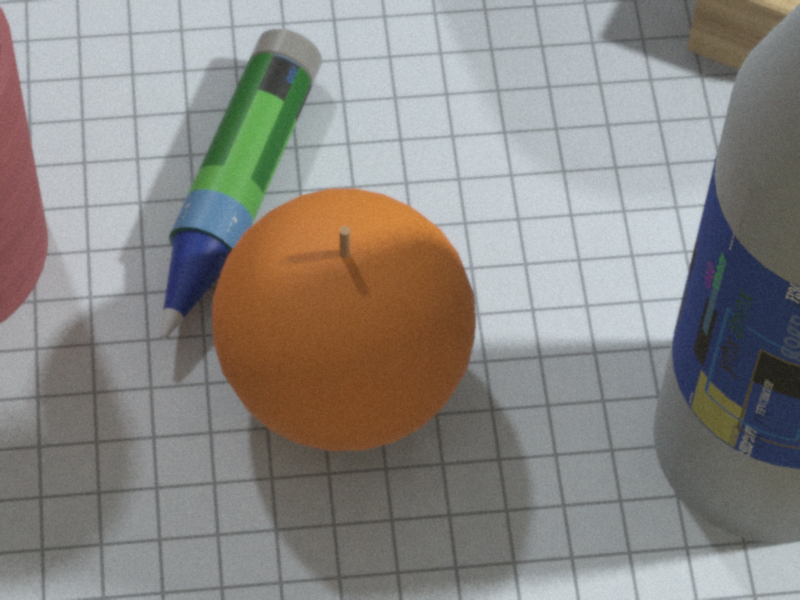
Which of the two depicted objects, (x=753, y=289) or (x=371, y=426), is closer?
(x=753, y=289)

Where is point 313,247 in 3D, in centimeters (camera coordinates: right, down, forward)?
(-2.1, -1.3, 56.4)

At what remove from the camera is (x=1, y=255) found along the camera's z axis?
598mm

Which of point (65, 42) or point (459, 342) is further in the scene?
point (65, 42)

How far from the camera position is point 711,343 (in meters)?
0.538

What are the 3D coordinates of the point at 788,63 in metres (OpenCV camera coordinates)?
(0.077, -0.047, 0.469)

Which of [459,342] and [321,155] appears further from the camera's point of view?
[321,155]

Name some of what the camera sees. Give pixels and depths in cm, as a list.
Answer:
- marker [238, 167]: 62.5 cm

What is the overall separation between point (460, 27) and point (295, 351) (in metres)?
0.154

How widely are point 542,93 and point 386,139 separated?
0.154 feet

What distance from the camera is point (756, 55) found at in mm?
488

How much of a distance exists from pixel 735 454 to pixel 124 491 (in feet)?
0.503

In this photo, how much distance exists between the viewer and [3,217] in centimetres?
58.8

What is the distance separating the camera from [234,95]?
0.643m

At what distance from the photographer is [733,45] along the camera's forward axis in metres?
0.662

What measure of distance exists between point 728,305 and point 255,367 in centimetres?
11.7

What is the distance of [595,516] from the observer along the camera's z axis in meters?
0.595

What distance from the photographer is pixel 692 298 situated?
1.778 feet
